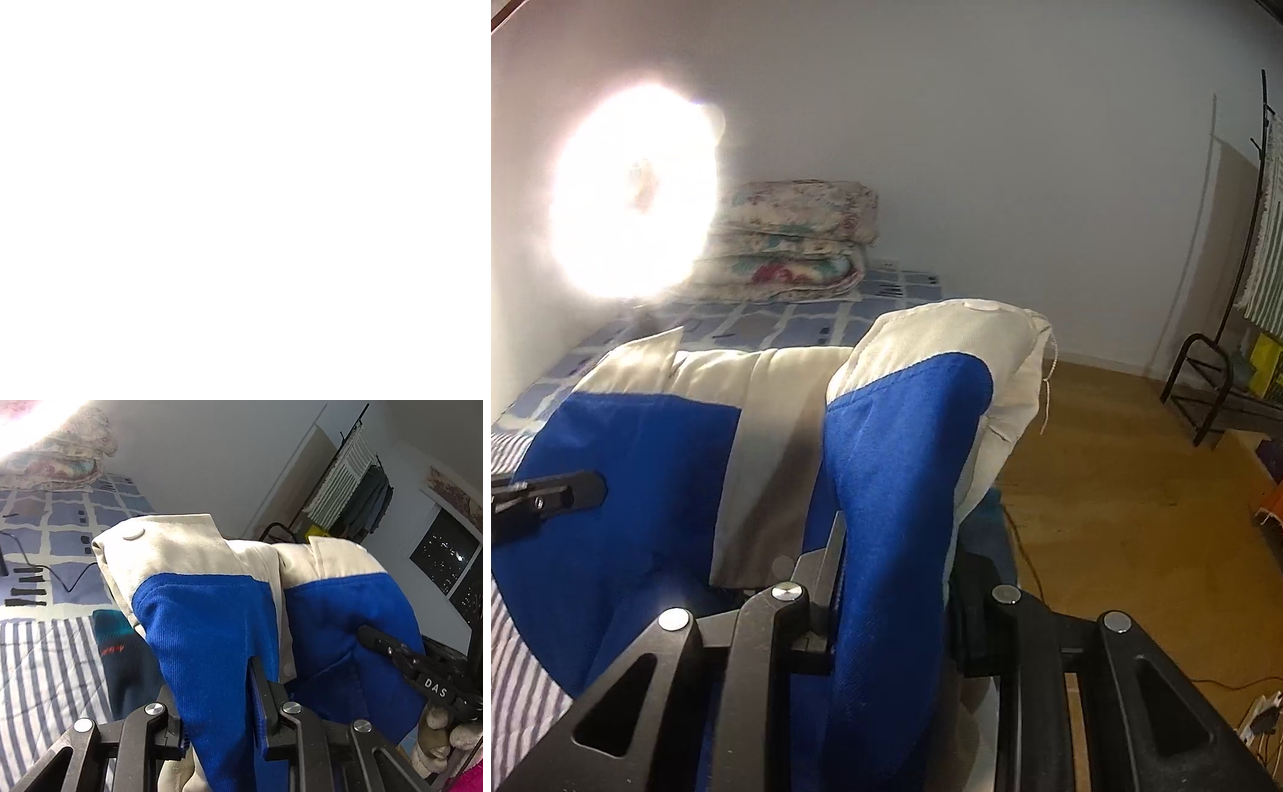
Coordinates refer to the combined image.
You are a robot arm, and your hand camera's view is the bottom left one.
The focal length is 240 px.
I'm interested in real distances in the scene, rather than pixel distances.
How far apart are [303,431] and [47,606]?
2.10 m

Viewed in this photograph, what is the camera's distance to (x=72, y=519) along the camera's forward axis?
0.50 metres

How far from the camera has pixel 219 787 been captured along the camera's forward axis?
0.224 feet

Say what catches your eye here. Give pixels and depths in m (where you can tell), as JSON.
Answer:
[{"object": "round cream button", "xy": [134, 535], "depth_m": 0.114}, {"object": "blue patchwork sheet", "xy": [40, 514], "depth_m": 0.429}, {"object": "pale fuzzy glove", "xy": [438, 736]}]

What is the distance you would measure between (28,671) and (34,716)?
6.1 centimetres

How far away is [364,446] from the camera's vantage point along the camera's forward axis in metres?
1.53

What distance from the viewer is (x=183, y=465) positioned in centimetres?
122.6

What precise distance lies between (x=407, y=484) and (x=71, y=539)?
135.14 inches

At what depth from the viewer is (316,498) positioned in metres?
1.69

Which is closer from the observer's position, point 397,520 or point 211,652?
point 211,652

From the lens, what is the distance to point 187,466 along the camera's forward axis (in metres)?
1.26

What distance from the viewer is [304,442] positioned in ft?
5.50

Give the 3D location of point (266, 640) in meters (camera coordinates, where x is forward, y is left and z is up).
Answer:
(0.129, -0.014, -0.024)

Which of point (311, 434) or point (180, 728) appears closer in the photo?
point (180, 728)

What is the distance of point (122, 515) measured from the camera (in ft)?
2.20

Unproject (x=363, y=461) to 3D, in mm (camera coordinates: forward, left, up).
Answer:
(1640, -1095, 1183)

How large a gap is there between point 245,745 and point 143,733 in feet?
0.14

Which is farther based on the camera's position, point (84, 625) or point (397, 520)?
point (397, 520)
